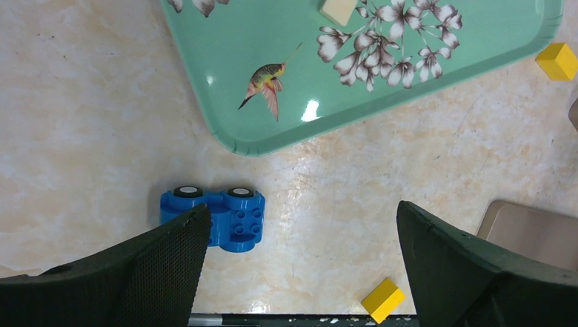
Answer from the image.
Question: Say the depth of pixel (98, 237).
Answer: 292 mm

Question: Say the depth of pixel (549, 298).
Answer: 54 mm

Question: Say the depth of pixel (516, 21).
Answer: 377 mm

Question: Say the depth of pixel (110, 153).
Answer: 278 mm

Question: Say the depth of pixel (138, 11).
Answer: 258 mm

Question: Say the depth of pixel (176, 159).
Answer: 297 mm

